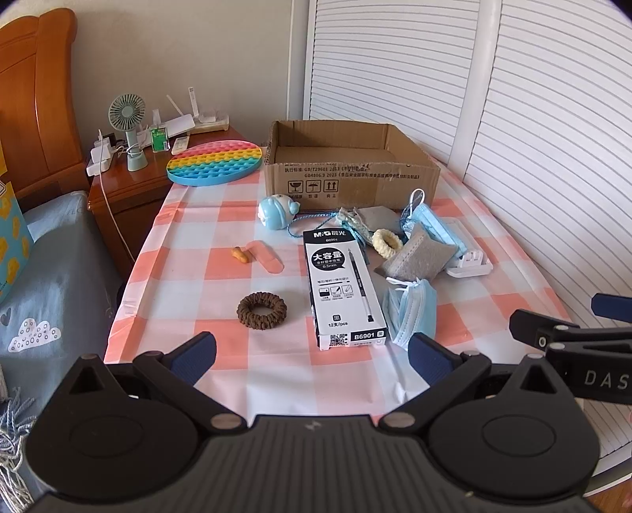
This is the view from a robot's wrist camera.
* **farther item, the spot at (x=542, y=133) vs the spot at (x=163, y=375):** The spot at (x=542, y=133).
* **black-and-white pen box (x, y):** (x=346, y=288)
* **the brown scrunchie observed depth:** 292mm.
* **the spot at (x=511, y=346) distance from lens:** 254mm.
